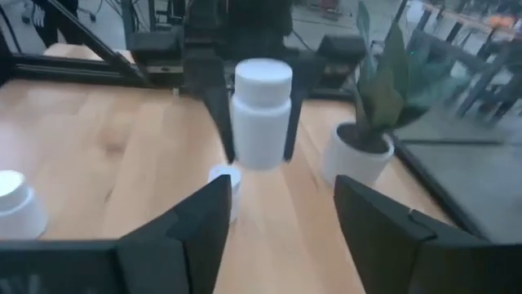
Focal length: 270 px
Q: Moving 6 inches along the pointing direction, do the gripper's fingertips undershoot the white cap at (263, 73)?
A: No.
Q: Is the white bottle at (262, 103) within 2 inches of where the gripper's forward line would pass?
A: Yes.
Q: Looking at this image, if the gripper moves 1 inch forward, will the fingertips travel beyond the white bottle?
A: No.
